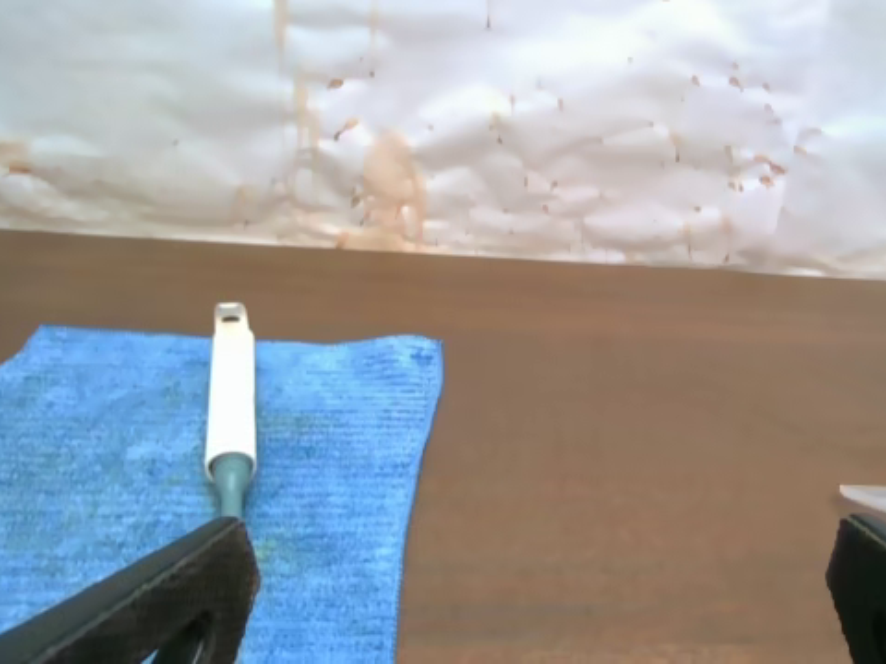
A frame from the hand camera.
Q: How far are the pincers' tips from the cloth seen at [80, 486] in inches? Roughly is fine. Spell it out.
A: thirteen inches
